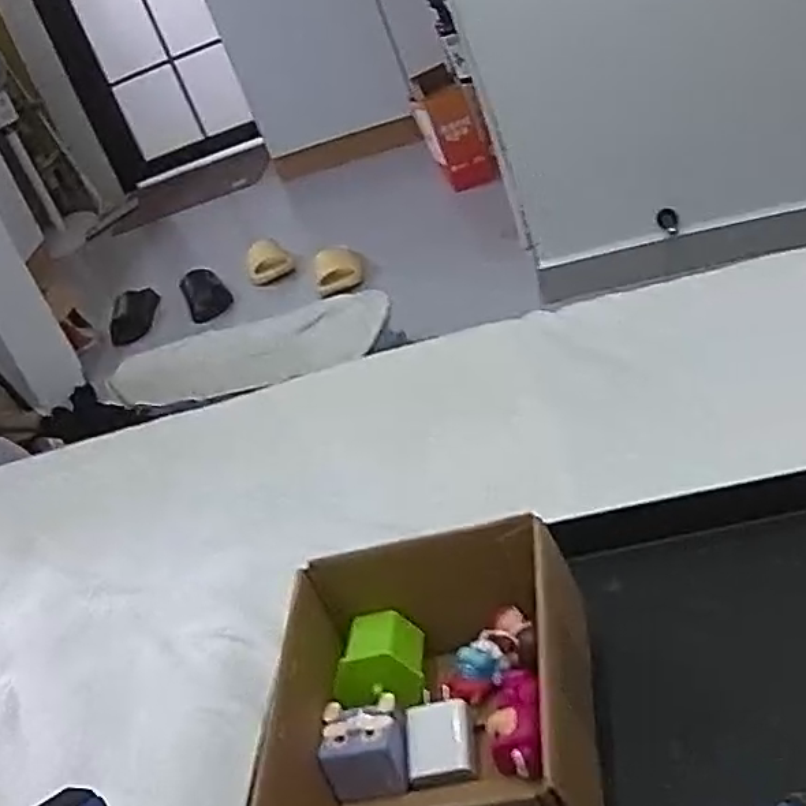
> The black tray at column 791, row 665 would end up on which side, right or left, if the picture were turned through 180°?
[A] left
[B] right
[A] left
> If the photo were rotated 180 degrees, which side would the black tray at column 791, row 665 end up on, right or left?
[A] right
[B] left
[B] left
